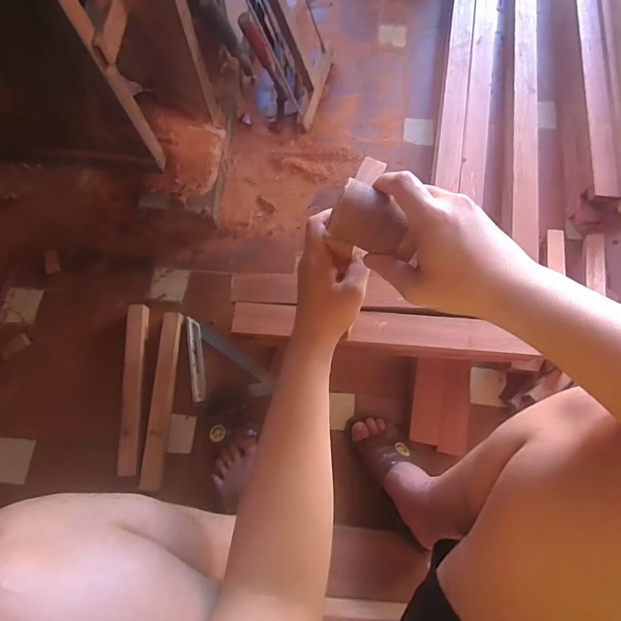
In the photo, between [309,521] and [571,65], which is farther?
[571,65]

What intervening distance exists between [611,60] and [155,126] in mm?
1027

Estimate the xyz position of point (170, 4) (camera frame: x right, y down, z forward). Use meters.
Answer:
(-0.225, -0.490, 0.626)

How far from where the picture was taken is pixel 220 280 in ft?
2.717

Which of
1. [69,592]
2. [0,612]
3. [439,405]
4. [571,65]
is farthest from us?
[571,65]

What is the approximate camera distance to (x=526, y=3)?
39.99 inches

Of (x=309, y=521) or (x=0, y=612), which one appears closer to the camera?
(x=0, y=612)

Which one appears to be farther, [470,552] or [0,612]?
[470,552]

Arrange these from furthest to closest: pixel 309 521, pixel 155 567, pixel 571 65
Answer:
pixel 571 65, pixel 309 521, pixel 155 567

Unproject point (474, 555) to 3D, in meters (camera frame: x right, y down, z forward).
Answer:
(0.148, 0.220, 0.351)

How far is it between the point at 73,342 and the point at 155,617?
65.5 cm

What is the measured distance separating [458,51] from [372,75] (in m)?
0.213

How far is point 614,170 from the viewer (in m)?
0.820

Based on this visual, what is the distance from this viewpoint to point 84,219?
2.804 feet

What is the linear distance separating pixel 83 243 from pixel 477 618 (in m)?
0.912

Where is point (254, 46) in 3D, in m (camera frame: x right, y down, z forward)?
(-0.110, -0.513, 0.759)

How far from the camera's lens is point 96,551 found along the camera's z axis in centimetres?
29.6

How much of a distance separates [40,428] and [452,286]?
825 mm

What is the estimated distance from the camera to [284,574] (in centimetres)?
32.1

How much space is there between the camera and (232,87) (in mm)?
940

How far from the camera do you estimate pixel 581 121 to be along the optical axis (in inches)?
34.61

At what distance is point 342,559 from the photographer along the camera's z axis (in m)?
0.666

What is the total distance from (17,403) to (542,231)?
1127 mm
